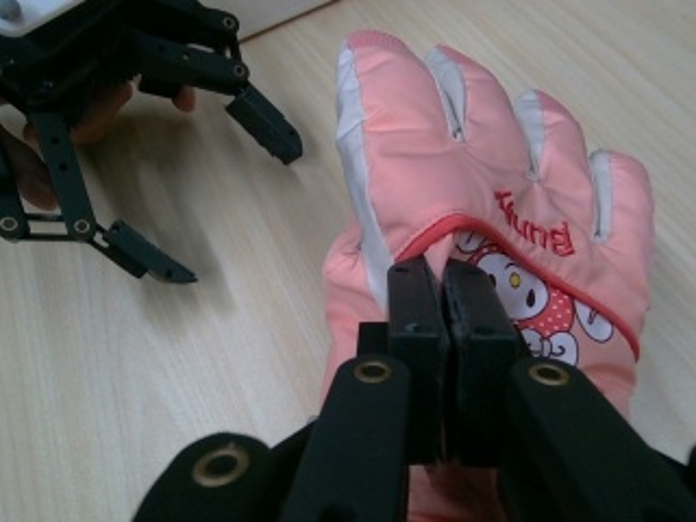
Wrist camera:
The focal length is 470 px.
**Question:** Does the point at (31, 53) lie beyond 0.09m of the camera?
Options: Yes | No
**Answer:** Yes

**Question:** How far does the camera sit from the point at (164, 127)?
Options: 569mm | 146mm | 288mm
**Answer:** 288mm

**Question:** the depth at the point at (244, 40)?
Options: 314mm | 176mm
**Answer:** 314mm

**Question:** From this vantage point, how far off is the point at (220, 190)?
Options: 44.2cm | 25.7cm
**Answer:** 25.7cm

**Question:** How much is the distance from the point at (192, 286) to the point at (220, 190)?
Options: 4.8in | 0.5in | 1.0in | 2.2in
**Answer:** 2.2in

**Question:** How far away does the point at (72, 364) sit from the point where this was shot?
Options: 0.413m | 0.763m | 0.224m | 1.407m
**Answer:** 0.224m

